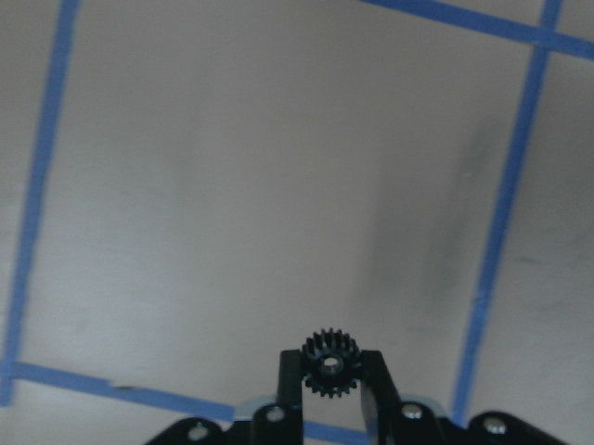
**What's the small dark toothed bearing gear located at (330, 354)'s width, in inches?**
Around 0.8 inches, I'd say.

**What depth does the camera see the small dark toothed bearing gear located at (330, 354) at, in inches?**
Its depth is about 5.8 inches.

